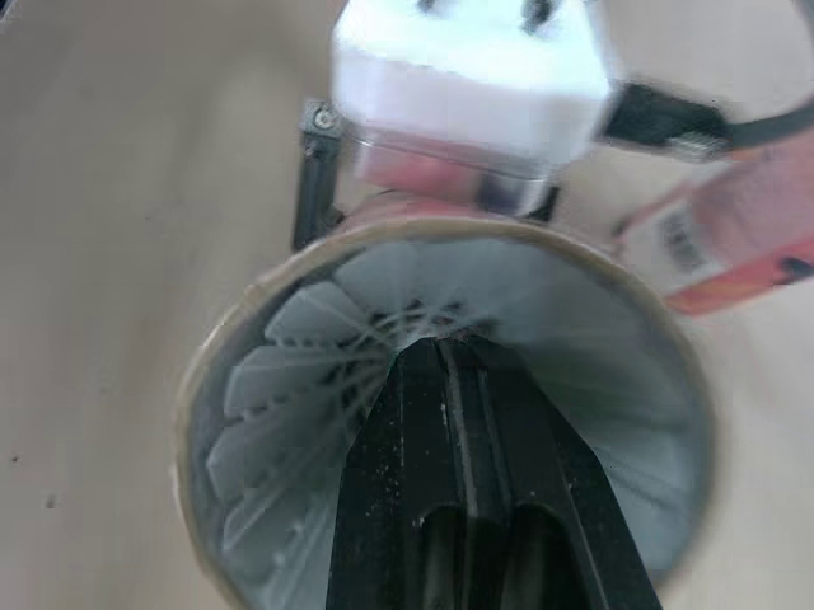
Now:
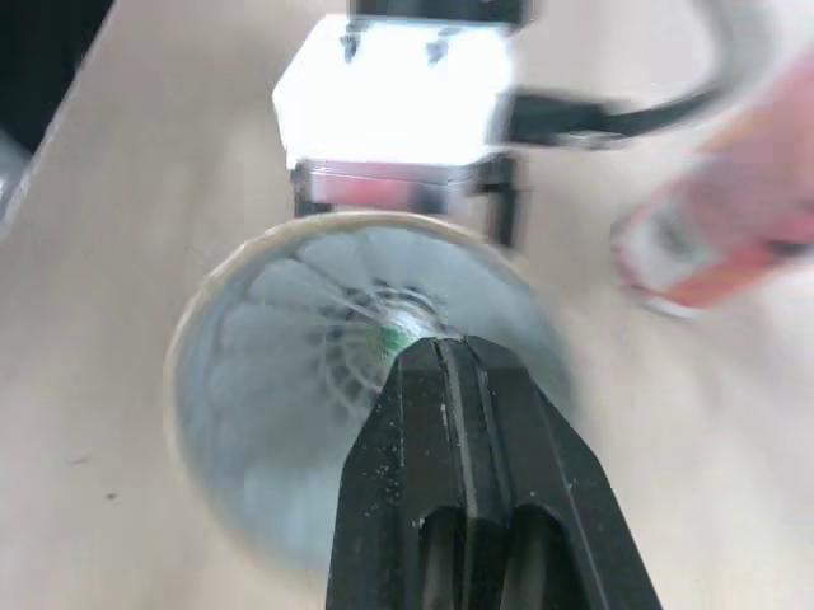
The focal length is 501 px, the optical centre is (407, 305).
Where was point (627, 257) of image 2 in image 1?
[626, 267]
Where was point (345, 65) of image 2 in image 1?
[414, 13]
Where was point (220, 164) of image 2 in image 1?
[194, 109]
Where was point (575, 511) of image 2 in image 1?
on the gripper
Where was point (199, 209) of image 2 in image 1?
[164, 160]
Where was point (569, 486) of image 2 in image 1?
on the gripper
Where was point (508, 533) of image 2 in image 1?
on the gripper
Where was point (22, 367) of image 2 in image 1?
out of view
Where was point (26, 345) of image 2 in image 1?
out of view
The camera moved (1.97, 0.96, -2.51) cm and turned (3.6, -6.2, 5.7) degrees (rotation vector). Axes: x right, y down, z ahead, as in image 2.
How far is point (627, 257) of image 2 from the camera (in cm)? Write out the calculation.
Same point in image 1: (626, 267)
Lens distortion: small
Corrected for the turn = (626, 267) rotated by (-3.6, 6.2, -5.7) degrees = (689, 272)
Shift in x = 689 − 627 = 62 px
Pixels from centre = 689 − 407 = 282 px
Depth = (focal length × move right − pixels from centre × move ahead) ÷ shift = (501 × 1.97 − 282 × (-2.51)) ÷ 62 = (986.97 − (-707.82)) ÷ 62 = 1694.79 ÷ 62 = 27.3 cm
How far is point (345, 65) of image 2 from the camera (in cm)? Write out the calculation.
Same point in image 1: (414, 13)
Lens distortion: small
Corrected for the turn = (414, 13) rotated by (-3.6, 6.2, -5.7) degrees = (441, 51)
Shift in x = 441 − 345 = 96 px
Pixels from centre = 441 − 407 = 34 px
Depth = (focal length × move right − pixels from centre × move ahead) ÷ shift = (501 × 1.97 − 34 × (-2.51)) ÷ 96 = (986.97 − (-85.34)) ÷ 96 = 1072.31 ÷ 96 = 11.2 cm
